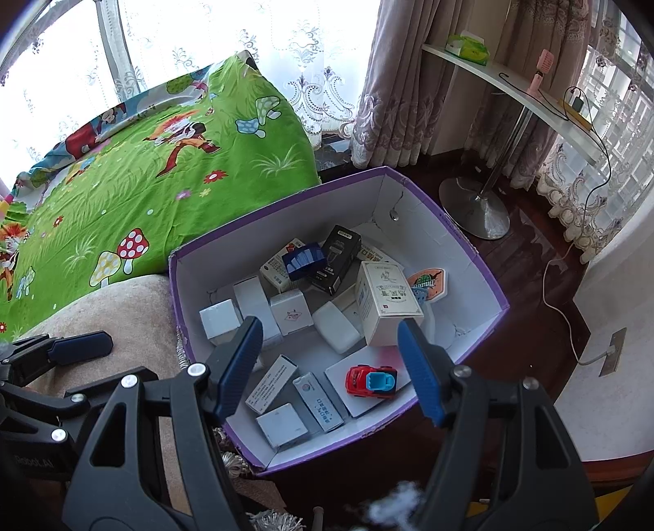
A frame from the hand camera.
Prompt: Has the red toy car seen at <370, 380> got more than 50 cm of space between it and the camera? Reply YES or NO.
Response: NO

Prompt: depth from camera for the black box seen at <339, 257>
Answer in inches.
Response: around 12.6 in

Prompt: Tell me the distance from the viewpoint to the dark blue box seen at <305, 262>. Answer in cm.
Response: around 29.4 cm

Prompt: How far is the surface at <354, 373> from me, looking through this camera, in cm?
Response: around 24.2 cm

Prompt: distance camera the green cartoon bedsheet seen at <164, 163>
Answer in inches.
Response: around 13.4 in

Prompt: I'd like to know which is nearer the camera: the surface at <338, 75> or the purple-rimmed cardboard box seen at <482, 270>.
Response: the purple-rimmed cardboard box seen at <482, 270>

